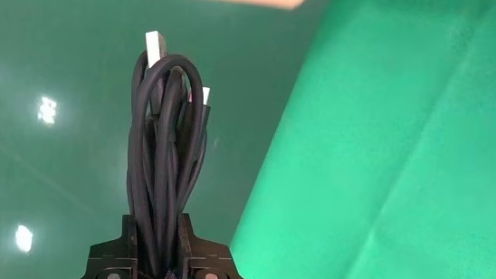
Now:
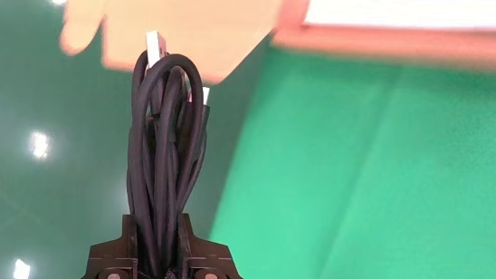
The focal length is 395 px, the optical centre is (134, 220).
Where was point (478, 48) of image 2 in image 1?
out of view
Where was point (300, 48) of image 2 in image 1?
out of view
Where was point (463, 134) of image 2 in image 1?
out of view
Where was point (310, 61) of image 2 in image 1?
out of view
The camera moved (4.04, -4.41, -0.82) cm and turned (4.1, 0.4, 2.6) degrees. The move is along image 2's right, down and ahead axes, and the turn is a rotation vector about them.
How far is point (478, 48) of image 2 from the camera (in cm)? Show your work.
Match in image 1: out of view, so can't triangulate
Estimated depth: about 26.5 cm
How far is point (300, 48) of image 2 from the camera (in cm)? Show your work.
Match in image 1: out of view, so can't triangulate
Estimated depth: about 33.1 cm
